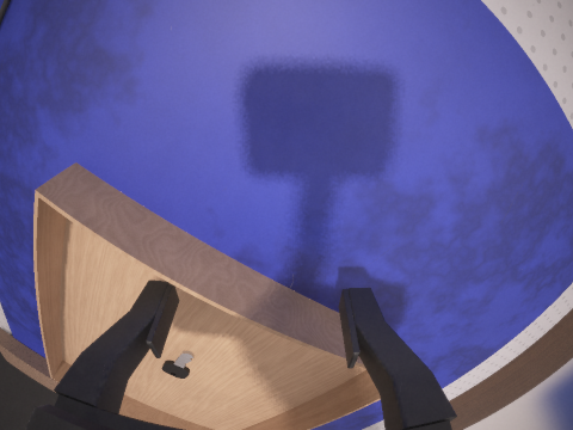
In three-dimensional space, how far apart are the tray near x=222, y=345 and the key near x=179, y=366, in millimeters?
=> 46 mm.
Taking depth into account, what's the distance between the box near x=24, y=357 and the surface at x=564, y=91, in millimeters?
=> 491 mm.
Give me the range from the camera to the tray near x=222, y=345. Use millimeters.
=> 155 mm.
Does the box near x=24, y=357 appear deeper in the image than the key near x=179, y=366?
=> Yep.
More than 160 mm between the camera and the surface at x=497, y=163?
=> Nope.
Please determine how far apart the surface at x=253, y=206 and the surface at x=143, y=153 are. Use millimeters.
=> 48 mm.
